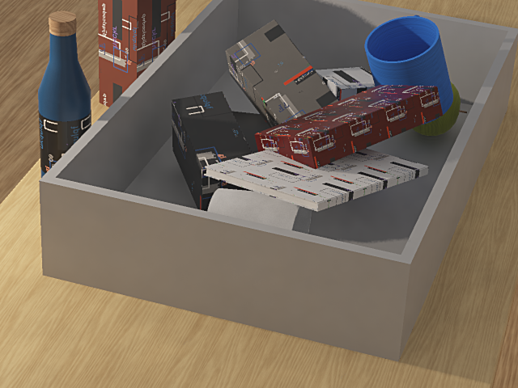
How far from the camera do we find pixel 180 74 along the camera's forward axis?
1.831m

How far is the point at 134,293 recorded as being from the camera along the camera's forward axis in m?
1.540

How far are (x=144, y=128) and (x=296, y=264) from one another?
1.226 feet

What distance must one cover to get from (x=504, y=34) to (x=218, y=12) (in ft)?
1.243

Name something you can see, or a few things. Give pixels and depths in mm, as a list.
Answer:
- book [319,181]: 1519 mm

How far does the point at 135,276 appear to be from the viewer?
5.011 ft

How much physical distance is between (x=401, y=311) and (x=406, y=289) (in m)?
0.028

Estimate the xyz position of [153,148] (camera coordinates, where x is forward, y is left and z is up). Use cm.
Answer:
(179.0, 13.1, 5.7)

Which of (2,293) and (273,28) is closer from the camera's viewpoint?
(2,293)

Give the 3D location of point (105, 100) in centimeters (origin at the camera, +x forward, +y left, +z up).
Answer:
(190.8, 20.3, 12.4)

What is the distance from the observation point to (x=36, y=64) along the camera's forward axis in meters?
4.005

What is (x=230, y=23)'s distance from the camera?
1985 mm

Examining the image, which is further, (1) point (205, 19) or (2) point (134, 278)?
(1) point (205, 19)

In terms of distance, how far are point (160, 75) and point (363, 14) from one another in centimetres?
33.5

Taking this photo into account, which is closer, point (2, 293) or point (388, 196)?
point (2, 293)

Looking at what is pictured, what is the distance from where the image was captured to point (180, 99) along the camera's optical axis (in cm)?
171.9

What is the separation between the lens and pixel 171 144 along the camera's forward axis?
182.6cm

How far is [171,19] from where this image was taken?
1.862 metres
